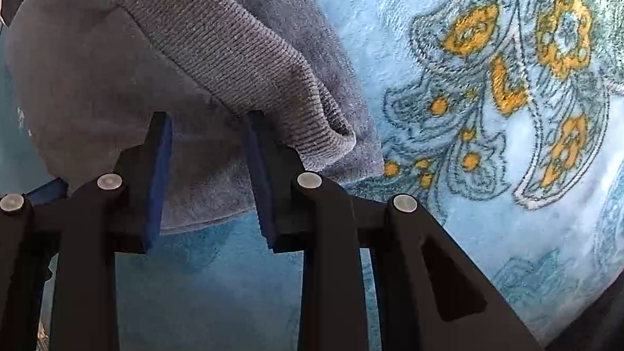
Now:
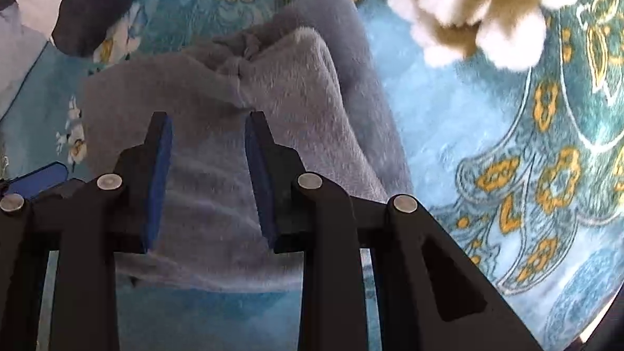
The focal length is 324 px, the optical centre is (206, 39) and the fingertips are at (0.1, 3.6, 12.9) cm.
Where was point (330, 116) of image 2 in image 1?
out of view
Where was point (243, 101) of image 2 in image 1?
[105, 2]
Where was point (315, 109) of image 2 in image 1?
out of view
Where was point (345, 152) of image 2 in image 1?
[228, 20]
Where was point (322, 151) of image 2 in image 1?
[203, 30]
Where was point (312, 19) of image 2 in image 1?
out of view
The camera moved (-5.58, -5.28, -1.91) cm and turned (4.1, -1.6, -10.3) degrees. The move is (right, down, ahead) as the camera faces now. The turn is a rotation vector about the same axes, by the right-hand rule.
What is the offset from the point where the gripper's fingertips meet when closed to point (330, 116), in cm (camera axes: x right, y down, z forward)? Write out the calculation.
Same point in image 1: out of view, so can't triangulate
Estimated depth ≈ 14.2 cm
Right of the camera ≈ 5.9 cm
Down from the camera ≈ 3.6 cm
Offset = (right, down, depth) - fingertips = (5.9, 3.6, 14.2) - (0.1, 3.6, 12.9) = (5.8, 0.0, 1.3) cm
Between the fingers? no
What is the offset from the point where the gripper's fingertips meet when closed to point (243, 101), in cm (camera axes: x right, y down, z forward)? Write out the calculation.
Same point in image 1: (105, 2)
Lens distortion: small
Corrected for the turn = (105, 2) rotated by (-4.1, 1.6, 10.3) degrees = (122, 9)
Parallax in x = 122 - 243 = -121 px
Pixels from centre = 122 - 206 = -84 px
Depth = (focal length * move right - pixels from centre * move ahead) / parallax = (324 * (-5.58) - (-84) * (-1.91)) / (-121) = (-1807.92 - 160.44) / (-121) = -1968.36 / (-121) = 16.3 cm
Right of the camera = (x - centre x) * depth / focal length = (243 - 206) * 16.3 / 324 = 1.9 cm
Down from the camera = (y - centre y) * depth / focal length = (101 - 39) * 16.3 / 324 = 3.1 cm
Offset = (right, down, depth) - fingertips = (1.9, 3.1, 16.3) - (0.1, 3.6, 12.9) = (1.8, -0.5, 3.4) cm
Between the fingers? no
